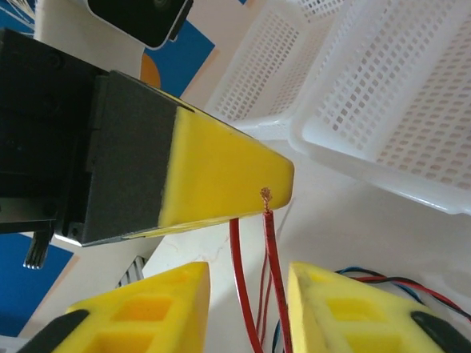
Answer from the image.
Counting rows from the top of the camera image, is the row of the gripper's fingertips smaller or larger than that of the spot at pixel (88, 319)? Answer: smaller
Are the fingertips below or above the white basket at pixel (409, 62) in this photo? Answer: below
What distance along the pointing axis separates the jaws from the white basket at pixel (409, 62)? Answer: 33.3 centimeters
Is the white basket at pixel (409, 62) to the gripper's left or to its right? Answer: right
